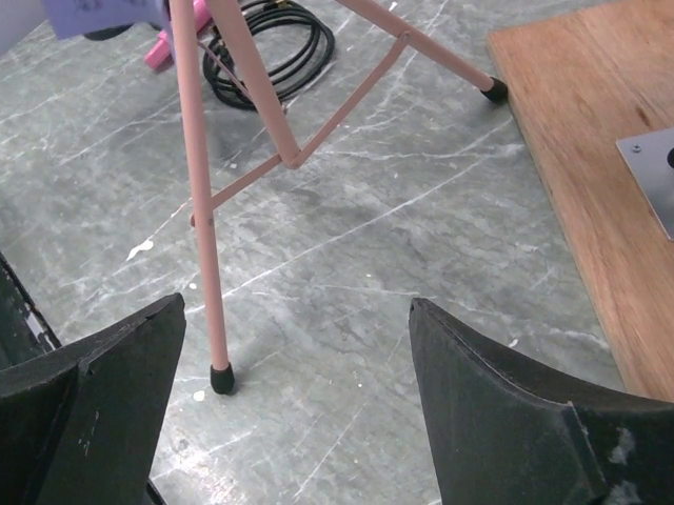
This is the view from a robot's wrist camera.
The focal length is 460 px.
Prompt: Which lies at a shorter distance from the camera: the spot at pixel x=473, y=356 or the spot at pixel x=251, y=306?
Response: The spot at pixel x=473, y=356 is closest.

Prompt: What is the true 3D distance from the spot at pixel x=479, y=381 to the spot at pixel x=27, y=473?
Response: They're about 7.7 centimetres apart.

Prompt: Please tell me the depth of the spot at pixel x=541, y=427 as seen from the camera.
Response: It's about 6.4 centimetres away.

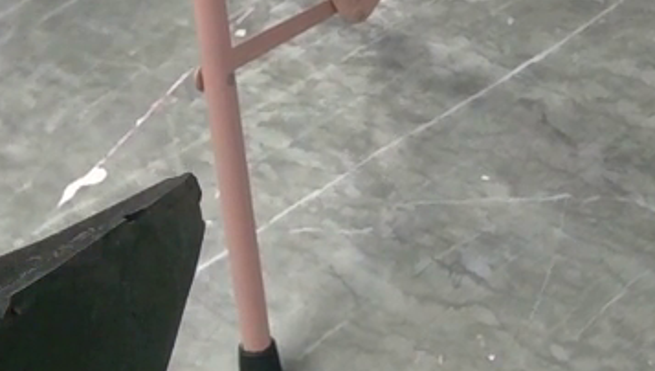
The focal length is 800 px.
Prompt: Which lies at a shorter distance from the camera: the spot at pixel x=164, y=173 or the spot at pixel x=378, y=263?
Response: The spot at pixel x=378, y=263 is closest.

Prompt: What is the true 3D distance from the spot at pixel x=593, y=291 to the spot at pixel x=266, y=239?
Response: They're about 17.7 centimetres apart.

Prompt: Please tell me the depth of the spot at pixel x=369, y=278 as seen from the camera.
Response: It's about 41.8 centimetres away.

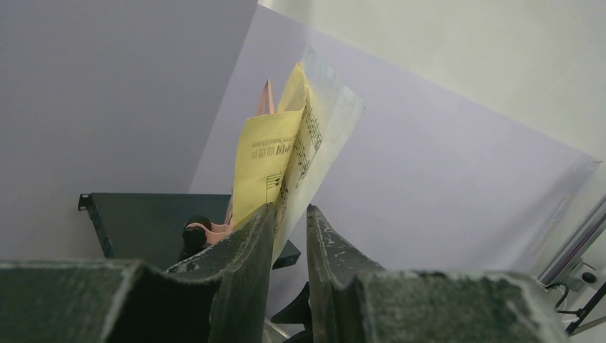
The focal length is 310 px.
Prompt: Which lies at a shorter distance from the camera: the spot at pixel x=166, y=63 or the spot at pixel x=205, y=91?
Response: The spot at pixel x=166, y=63 is closest.

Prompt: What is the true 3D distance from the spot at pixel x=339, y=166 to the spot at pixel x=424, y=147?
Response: They're about 24.1 centimetres apart.

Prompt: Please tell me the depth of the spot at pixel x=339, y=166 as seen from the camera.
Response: It's about 92.0 centimetres away.

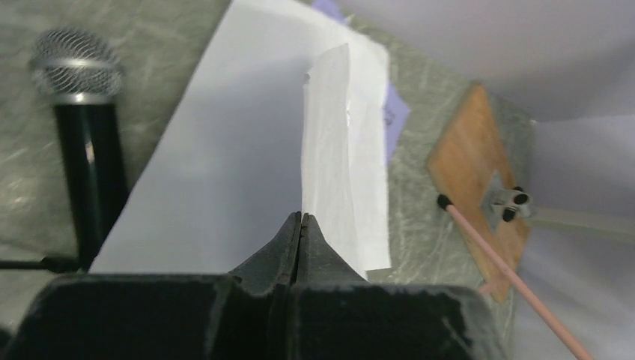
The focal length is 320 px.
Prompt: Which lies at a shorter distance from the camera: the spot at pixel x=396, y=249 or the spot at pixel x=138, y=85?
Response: The spot at pixel x=138, y=85 is closest.

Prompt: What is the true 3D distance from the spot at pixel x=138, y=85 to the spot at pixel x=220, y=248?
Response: They're about 14.6 centimetres apart.

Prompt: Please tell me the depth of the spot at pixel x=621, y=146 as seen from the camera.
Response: It's about 72.2 centimetres away.

